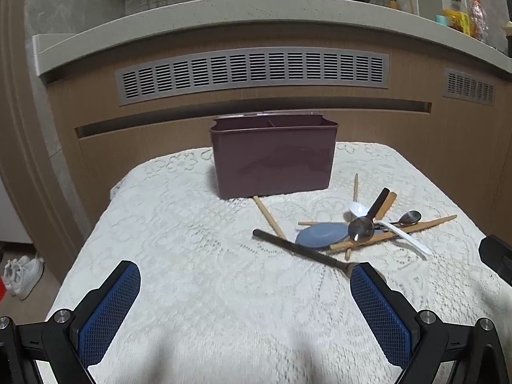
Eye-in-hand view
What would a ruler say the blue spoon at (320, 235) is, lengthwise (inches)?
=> approximately 2.3 inches
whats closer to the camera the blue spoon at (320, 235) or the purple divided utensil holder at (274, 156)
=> the blue spoon
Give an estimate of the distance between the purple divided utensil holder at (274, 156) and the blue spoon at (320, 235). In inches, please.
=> approximately 5.2 inches
